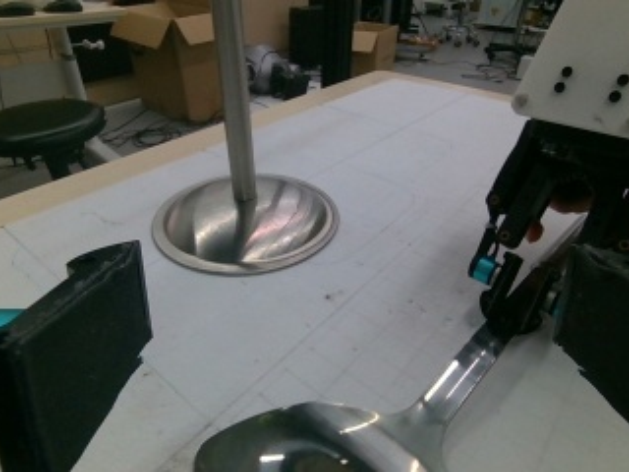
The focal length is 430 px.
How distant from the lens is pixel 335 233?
33.5cm

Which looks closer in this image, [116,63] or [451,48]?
[116,63]

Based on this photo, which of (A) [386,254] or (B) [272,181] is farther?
(B) [272,181]

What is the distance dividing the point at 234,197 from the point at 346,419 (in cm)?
20.1

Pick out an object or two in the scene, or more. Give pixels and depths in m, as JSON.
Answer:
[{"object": "white three-cornered plate", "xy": [596, 63], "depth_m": 0.179}]

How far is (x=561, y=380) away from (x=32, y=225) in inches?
15.01

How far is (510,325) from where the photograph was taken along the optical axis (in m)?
0.248

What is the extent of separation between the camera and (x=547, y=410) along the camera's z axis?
212mm

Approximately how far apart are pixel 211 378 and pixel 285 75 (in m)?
2.410

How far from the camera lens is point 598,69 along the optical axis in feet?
0.588

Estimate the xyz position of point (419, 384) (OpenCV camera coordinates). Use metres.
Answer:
(0.055, 0.077, 0.223)

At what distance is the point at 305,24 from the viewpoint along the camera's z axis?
2.971 m

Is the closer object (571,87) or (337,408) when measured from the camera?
(571,87)

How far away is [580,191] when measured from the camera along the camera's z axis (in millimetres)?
261

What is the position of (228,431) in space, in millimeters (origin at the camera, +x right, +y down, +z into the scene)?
(-40, 90, 195)

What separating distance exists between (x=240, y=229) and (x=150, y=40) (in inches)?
79.07

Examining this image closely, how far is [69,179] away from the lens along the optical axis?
397mm

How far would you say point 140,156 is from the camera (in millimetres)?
442
